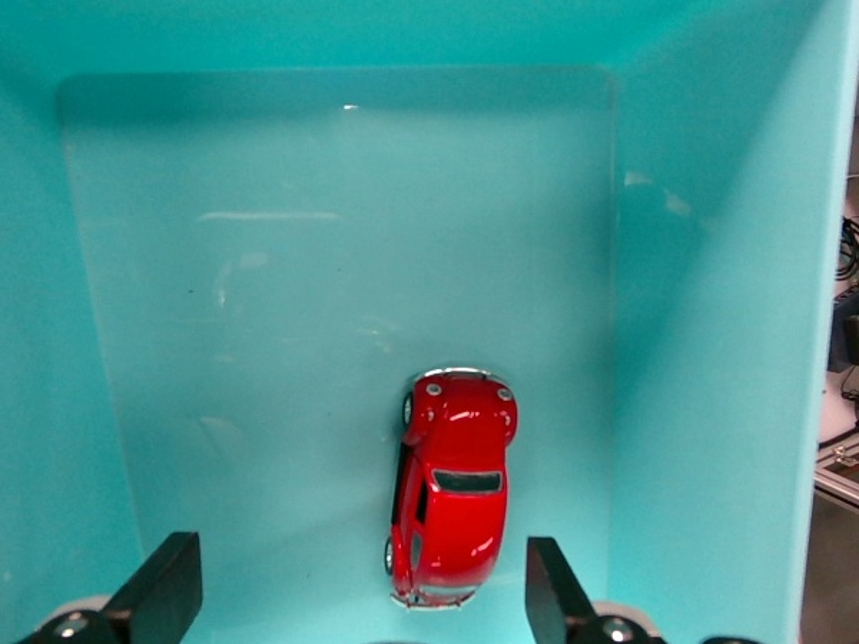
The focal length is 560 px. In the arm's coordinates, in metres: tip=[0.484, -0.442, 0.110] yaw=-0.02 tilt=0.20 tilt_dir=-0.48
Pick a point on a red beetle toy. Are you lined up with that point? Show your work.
Red beetle toy: at (460, 418)
Going straight down, the gripper lands at: (344, 446)
Error right in the image ≈ 0.045 m
Error up in the image ≈ 0.019 m
Image right, in the arm's axes = (cos(yaw), sin(yaw)) = (cos(-0.02), sin(-0.02)) = (1.000, -0.020)
Image up, in the arm's axes = (-sin(yaw), cos(yaw)) = (0.020, 1.000)
Move = error right × image right + error up × image up = 0.045 × (1.000, -0.020) + 0.019 × (0.020, 1.000) = (0.045, 0.018) m
Goal = tip + move = (0.484, -0.442) + (0.045, 0.018) = (0.529, -0.424) m
Distance to move = √(0.045² + 0.018²) = 0.048 m
Lined up (within 0.02 m)? 0.048 ≥ 0.02, so no
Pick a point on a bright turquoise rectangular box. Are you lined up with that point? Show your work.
Bright turquoise rectangular box: at (234, 215)
Going straight down, the gripper lands at: (344, 446)
Error right in the image ≈ -0.039 m
Error up in the image ≈ 0.098 m
Image right, in the arm's axes = (cos(yaw), sin(yaw)) = (cos(-0.02), sin(-0.02)) = (1.000, -0.020)
Image up, in the arm's axes = (-sin(yaw), cos(yaw)) = (0.020, 1.000)
Move = error right × image right + error up × image up = -0.039 × (1.000, -0.020) + 0.098 × (0.020, 1.000) = (-0.037, 0.099) m
Goal = tip + move = (0.484, -0.442) + (-0.037, 0.099) = (0.447, -0.343) m
Distance to move = √((-0.037)² + 0.099²) = 0.106 m
Lined up (within 0.02 m)? 0.106 ≥ 0.02, so no
